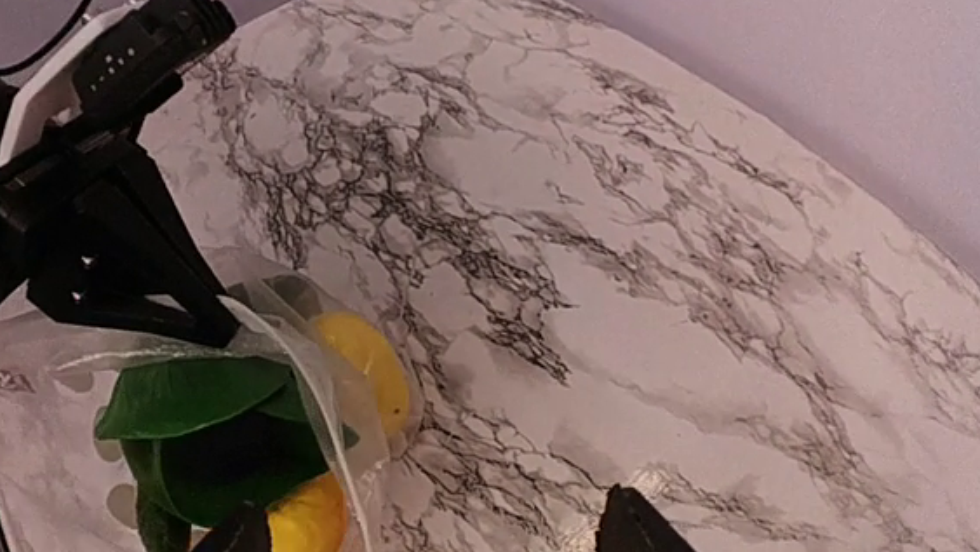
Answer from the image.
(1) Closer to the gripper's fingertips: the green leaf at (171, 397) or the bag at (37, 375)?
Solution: green leaf
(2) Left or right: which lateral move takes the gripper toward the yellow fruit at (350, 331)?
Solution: left
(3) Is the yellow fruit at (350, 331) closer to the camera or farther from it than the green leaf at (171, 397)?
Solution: farther
